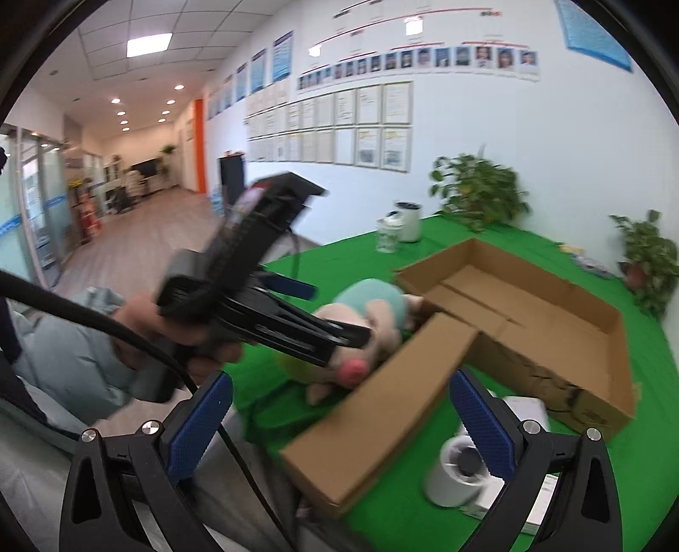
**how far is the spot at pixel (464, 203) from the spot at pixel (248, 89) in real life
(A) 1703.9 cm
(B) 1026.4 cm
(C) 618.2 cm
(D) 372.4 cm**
D

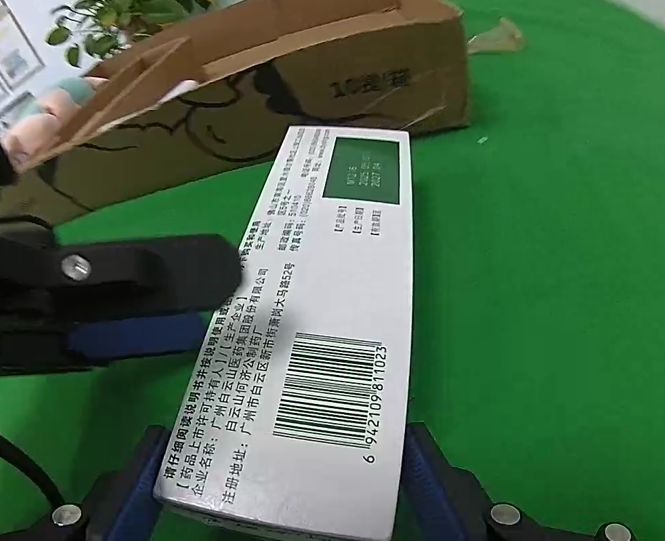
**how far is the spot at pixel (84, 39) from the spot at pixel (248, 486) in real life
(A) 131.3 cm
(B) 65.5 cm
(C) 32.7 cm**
A

